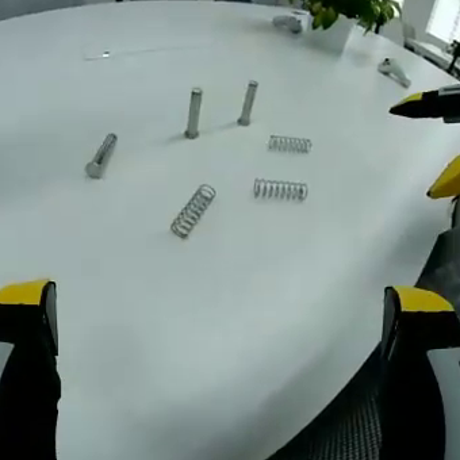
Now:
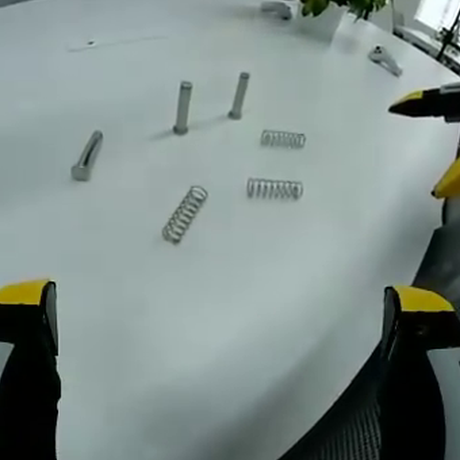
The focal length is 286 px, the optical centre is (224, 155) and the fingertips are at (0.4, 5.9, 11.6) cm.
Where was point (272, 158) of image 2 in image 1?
[279, 162]
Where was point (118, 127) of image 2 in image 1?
[130, 131]
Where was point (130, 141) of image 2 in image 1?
[142, 144]
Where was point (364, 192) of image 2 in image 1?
[369, 195]
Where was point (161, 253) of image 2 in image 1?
[169, 248]
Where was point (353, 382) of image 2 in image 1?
[351, 382]
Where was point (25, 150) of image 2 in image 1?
[39, 150]
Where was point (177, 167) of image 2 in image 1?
[187, 168]
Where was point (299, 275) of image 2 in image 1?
[303, 272]
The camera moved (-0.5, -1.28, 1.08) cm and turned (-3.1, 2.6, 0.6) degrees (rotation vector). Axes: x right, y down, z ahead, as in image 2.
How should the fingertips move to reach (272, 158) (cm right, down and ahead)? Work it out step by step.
Match in image 1: (279, 162)
Lens distortion: small
With the camera's turn undone = (279, 162) rotated by (3.1, -2.6, -0.6) degrees = (266, 146)
Parallax in y = 146 − 158 = -12 px
Pixels from centre = 146 − 155 = -9 px
Depth = (focal length × move down − pixels from centre × move ahead) ÷ parallax = (286 × (-1.28) − (-9) × 1.08) ÷ (-12) = (-366.08 − (-9.72)) ÷ (-12) = -356.36 ÷ (-12) = 29.7 cm
Right of the camera = (x − centre x) × depth ÷ focal length = (272 − 224) × 29.7 ÷ 286 = 5.0 cm
Down from the camera = (y − centre y) × depth ÷ focal length = (158 − 155) × 29.7 ÷ 286 = 0.3 cm
Offset = (right, down, depth) − fingertips = (5.0, 0.3, 29.7) − (0.4, 5.9, 11.6) = (4.6, -5.6, 18.1) cm
Would closing now pinch that exact spot? no
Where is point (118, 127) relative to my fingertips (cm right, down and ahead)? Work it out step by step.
Match in image 1: (130, 131)
Lens distortion: small
With the camera's turn undone = (130, 131) rotated by (3.1, -2.6, -0.6) degrees = (114, 116)
Parallax in y = 116 − 127 = -11 px
Pixels from centre = 116 − 155 = -39 px
Depth = (focal length × move down − pixels from centre × move ahead) ÷ parallax = (286 × (-1.28) − (-39) × 1.08) ÷ (-11) = (-366.08 − (-42.12)) ÷ (-11) = -323.96 ÷ (-11) = 29.5 cm
Right of the camera ≈ -11.6 cm
Down from the camera ≈ -3.0 cm
Offset = (right, down, depth) − fingertips = (-11.6, -3.0, 29.5) − (0.4, 5.9, 11.6) = (-12.0, -8.9, 17.9) cm
Would closing now pinch that exact spot? no
